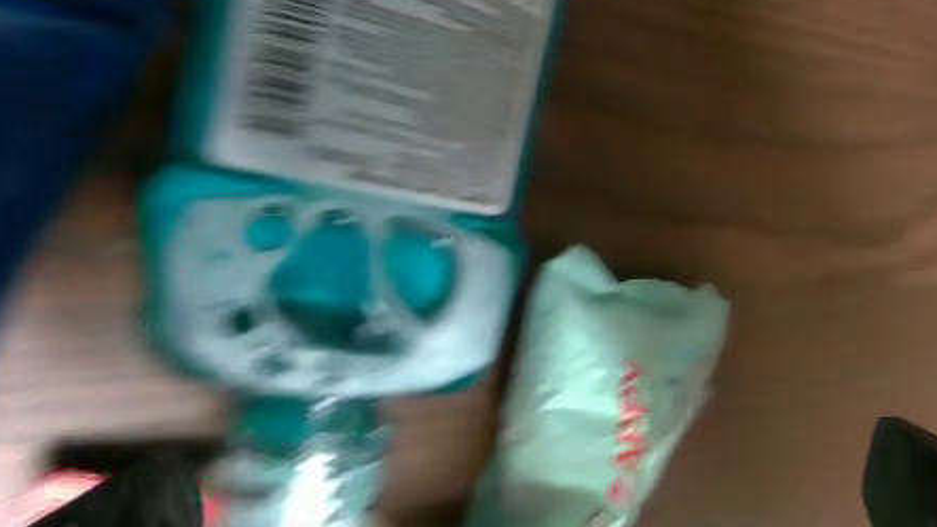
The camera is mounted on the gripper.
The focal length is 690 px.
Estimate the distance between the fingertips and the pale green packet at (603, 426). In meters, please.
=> From the end effector fingertips to the pale green packet at (603, 426) it is 0.065 m.
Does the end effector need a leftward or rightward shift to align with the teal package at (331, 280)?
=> The teal package at (331, 280) is positioned to the gripper's left.
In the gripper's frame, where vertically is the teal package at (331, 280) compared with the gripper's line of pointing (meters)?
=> The up/down offset of the teal package at (331, 280) from the tool axis, in the end effector's frame, is 0.015 m up.
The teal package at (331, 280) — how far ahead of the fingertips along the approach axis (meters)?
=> In the pointing direction, the distance still to close between the jaws and the teal package at (331, 280) is 0.035 m.
